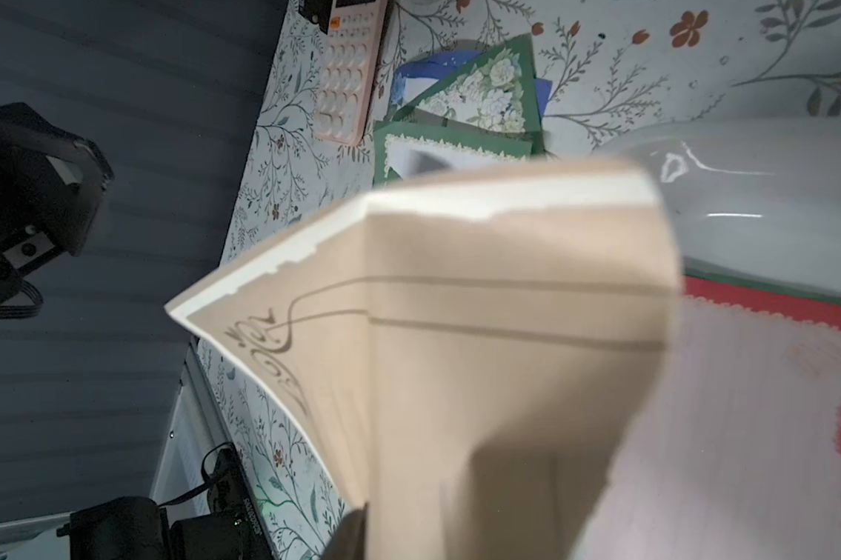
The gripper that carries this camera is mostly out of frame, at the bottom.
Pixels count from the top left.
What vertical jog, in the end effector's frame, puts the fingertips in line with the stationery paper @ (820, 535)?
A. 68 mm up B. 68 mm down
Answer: B
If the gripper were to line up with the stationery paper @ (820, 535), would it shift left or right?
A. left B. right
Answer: B
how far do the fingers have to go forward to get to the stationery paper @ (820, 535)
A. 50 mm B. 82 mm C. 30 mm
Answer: A
